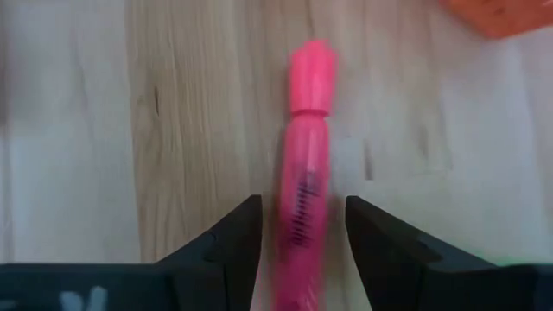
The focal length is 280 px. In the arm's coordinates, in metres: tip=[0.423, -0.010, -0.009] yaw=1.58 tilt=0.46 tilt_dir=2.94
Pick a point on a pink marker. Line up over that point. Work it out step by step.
Pink marker: at (302, 173)
Where the gripper would land: (304, 204)
Error right in the image ~ -0.003 m
Error up in the image ~ 0.011 m
Image right, in the arm's axes = (cos(yaw), sin(yaw)) = (cos(1.58), sin(1.58)) = (-0.009, 1.000)
Image up, in the arm's axes = (-sin(yaw), cos(yaw)) = (-1.000, -0.009)
Move = error right * image right + error up * image up = -0.003 * (-0.009, 1.000) + 0.011 * (-1.000, -0.009) = (-0.011, -0.003) m
Target = tip + move = (0.423, -0.010) + (-0.011, -0.003) = (0.412, -0.013) m
Distance to move = sqrt((-0.011)**2 + (-0.003)**2) = 0.011 m
Lined up before the move (within 0.02 m)? 0.011 < 0.02, so yes
